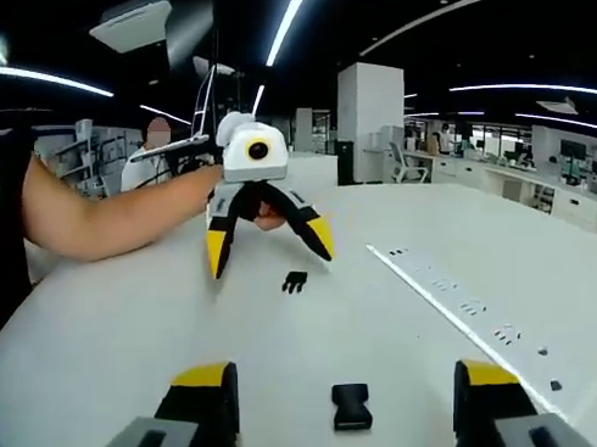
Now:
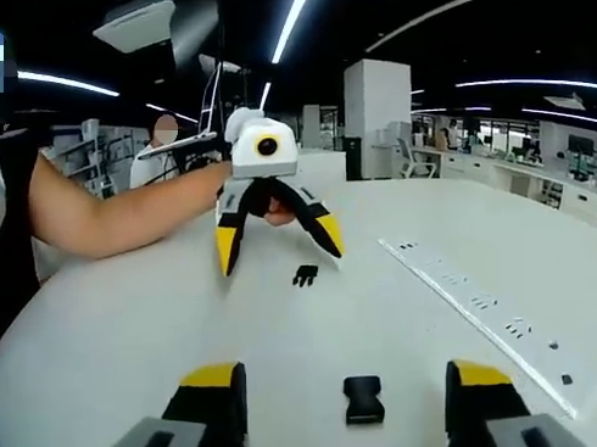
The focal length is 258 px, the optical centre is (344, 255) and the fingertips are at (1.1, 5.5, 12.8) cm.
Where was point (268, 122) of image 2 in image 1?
[259, 126]
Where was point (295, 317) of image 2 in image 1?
[285, 323]
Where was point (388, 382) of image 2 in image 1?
[376, 388]
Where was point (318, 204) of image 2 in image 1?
[309, 207]
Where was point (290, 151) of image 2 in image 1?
[281, 155]
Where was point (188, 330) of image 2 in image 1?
[179, 333]
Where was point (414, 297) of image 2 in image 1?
[404, 304]
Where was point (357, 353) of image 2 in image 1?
[346, 358]
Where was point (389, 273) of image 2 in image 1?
[379, 278]
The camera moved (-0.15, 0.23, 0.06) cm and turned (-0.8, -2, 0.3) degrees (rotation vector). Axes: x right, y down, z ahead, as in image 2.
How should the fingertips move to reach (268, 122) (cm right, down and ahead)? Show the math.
In image 1: (259, 126)
Lens distortion: too large to triangulate
Depth by eye: about 26.3 cm
Right of the camera: about -8.9 cm
Down from the camera: about -15.6 cm
Offset = (right, down, depth) - fingertips = (-8.9, -15.6, 26.3) - (1.1, 5.5, 12.8) = (-10.0, -21.1, 13.5) cm
Would closing now pinch that exact spot? no
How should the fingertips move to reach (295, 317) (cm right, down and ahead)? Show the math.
In image 1: (285, 323)
Lens distortion: small
Corrected for the turn = (285, 323) rotated by (0.8, 2, -0.3) degrees = (295, 319)
Disparity in y = 319 - 317 = 2 px, too small to triangulate
Depth by eye: about 19.4 cm
Right of the camera: about -3.8 cm
Down from the camera: about 4.8 cm
Offset = (right, down, depth) - fingertips = (-3.8, 4.8, 19.4) - (1.1, 5.5, 12.8) = (-4.9, -0.7, 6.6) cm
Would closing now pinch that exact spot? no
